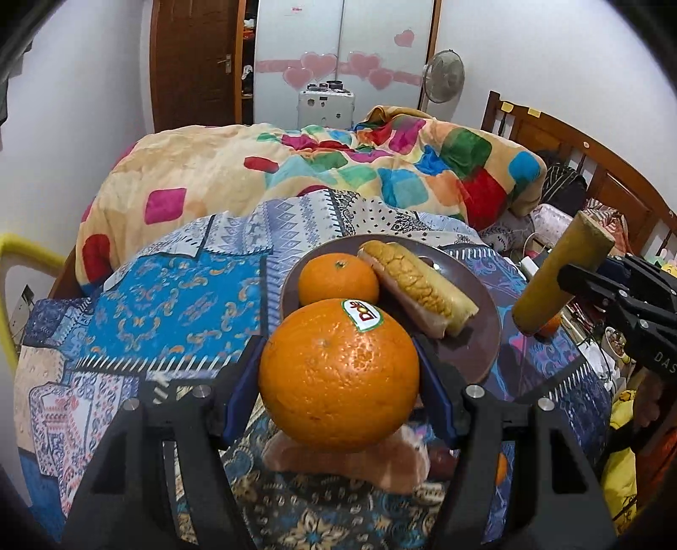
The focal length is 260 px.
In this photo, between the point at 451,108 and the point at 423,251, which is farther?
the point at 451,108

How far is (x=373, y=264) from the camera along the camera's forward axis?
0.207 m

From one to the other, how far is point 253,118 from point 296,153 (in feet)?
4.488

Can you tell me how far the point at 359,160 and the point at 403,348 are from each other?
0.613m

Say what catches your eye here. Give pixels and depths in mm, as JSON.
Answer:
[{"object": "colourful quilt", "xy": [338, 169], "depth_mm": 578}, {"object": "sticker", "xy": [363, 315], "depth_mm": 95}, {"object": "brown plate", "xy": [478, 338], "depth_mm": 196}, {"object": "pomelo segment", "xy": [350, 461], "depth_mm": 125}, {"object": "patterned cloth", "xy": [169, 305], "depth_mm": 211}, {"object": "dark fruit", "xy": [442, 458], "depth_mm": 127}]

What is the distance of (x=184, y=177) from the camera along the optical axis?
45.8cm

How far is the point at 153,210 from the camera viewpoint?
0.398 m

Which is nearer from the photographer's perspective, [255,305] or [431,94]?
[255,305]

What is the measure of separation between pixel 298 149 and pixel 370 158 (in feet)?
0.888

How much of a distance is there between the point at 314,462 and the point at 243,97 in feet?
6.830

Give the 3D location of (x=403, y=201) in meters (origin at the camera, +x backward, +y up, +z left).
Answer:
(-0.532, 0.154, -0.138)

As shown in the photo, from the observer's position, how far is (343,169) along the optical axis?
573 mm

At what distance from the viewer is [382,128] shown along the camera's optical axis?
3.056ft

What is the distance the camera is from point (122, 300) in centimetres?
20.8

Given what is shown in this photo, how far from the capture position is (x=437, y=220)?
1.693 feet

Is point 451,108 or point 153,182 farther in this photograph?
point 451,108

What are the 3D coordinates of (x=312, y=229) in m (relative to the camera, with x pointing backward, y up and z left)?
(-0.397, 0.068, 0.041)

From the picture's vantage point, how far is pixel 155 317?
0.200 m
